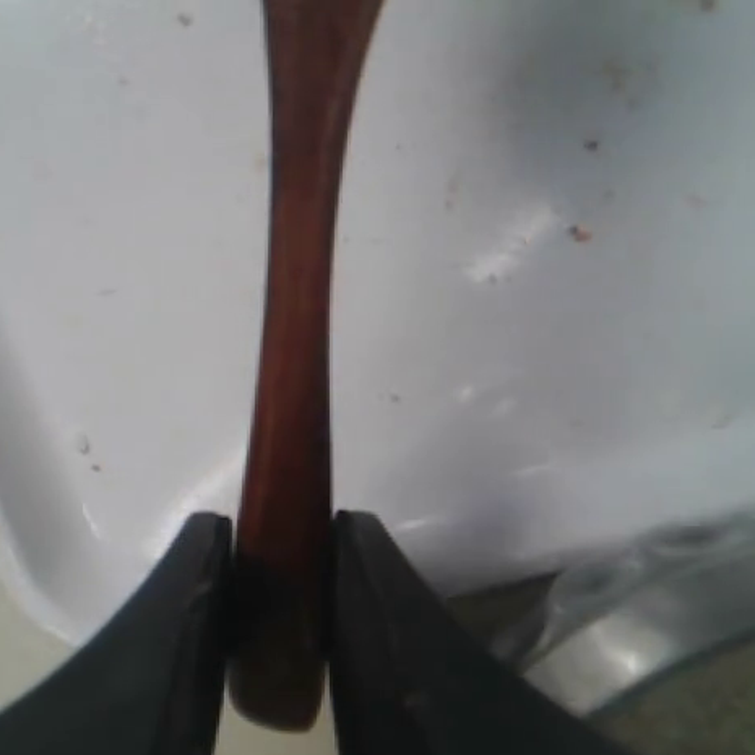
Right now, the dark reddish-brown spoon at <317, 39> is 0.074 m from the gripper tips.
